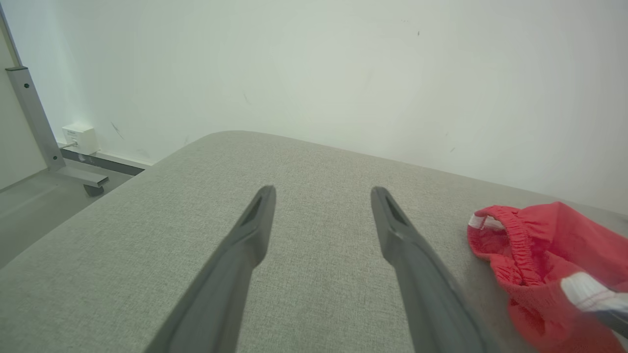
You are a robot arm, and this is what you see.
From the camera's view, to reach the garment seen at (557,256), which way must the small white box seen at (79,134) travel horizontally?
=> right
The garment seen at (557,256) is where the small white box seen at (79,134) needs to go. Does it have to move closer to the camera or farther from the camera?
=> closer
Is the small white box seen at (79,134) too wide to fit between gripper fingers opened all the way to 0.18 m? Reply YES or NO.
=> NO
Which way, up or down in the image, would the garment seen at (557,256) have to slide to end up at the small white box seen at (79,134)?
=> up
